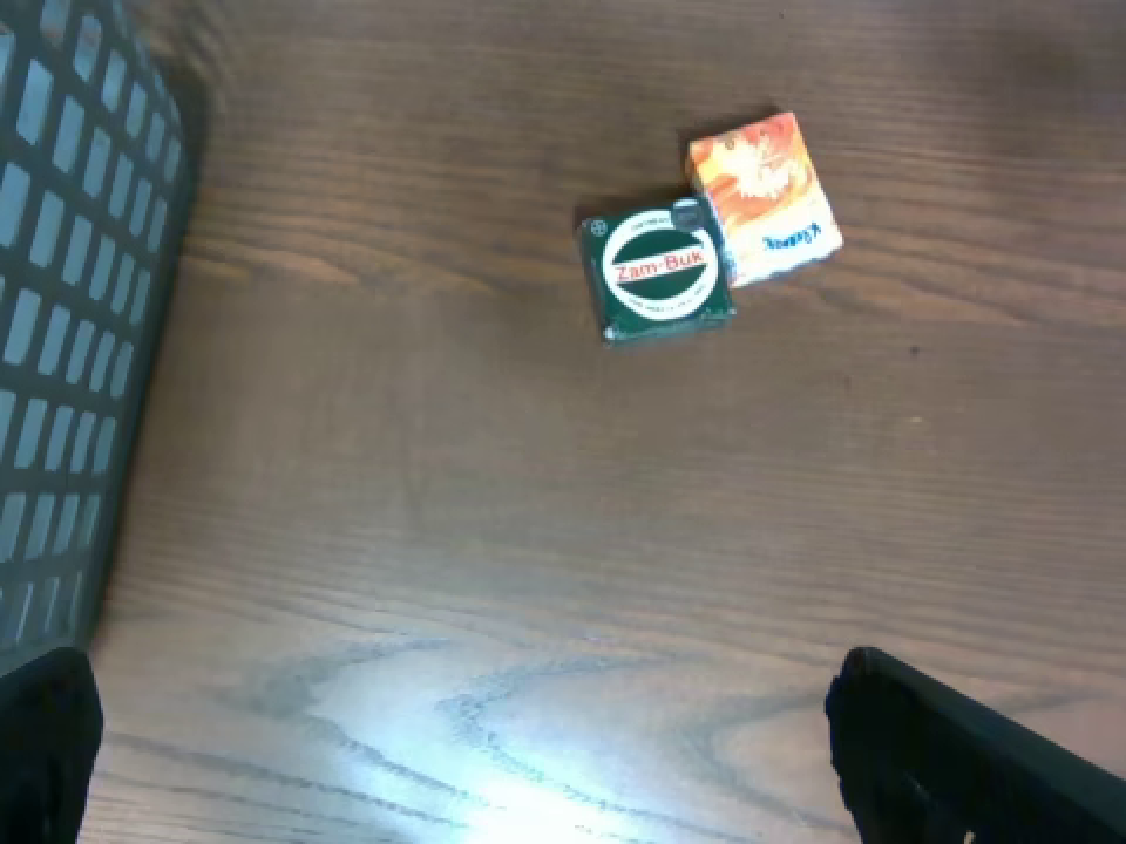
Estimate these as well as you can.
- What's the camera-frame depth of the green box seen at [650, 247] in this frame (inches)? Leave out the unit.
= 14.7
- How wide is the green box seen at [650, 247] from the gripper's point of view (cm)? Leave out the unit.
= 6.5
